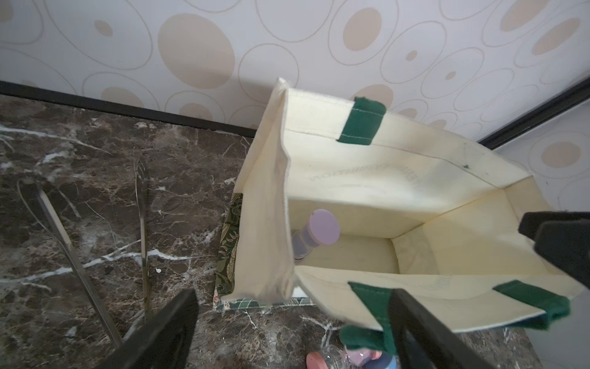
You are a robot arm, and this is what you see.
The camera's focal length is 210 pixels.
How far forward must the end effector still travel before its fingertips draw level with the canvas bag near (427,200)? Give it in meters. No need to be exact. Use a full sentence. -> The canvas bag near (427,200) lies ahead of the gripper tips, along the gripper axis, by 0.20 meters.
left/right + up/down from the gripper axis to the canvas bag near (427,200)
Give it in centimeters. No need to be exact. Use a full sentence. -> Move the gripper 20 centimeters to the right and 7 centimeters down.
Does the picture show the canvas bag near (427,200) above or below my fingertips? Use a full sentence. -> The canvas bag near (427,200) appears above the fingertips in the picture.
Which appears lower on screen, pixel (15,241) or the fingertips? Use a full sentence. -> In the photo, the fingertips appear lower than pixel (15,241).
